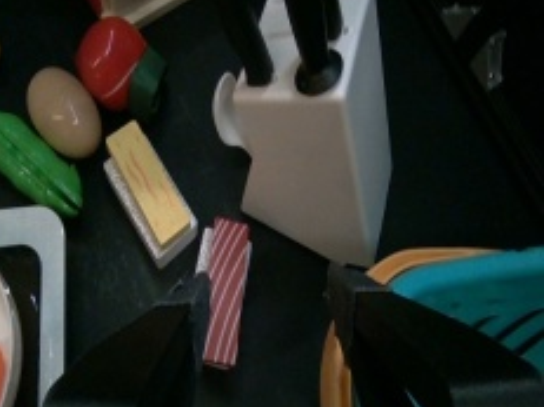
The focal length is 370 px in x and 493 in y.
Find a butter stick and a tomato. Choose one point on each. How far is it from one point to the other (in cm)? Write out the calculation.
Butter stick: at (151, 189), depth ≈ 26.8 cm
Tomato: at (109, 57), depth ≈ 28.9 cm
Offset in the image plane ≈ 8.9 cm
Depth offset = 28.9 − 26.8 = 2.1 cm
Distance = √(offset in the image plane² + depth offset²) = √(8.9² + 2.1²) = 9.1 cm
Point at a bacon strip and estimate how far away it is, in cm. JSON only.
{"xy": [229, 292], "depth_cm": 25.5}
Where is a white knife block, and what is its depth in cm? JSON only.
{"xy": [319, 118], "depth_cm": 19.5}
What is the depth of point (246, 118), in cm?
21.7
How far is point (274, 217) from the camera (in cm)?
28.6
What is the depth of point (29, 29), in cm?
34.1
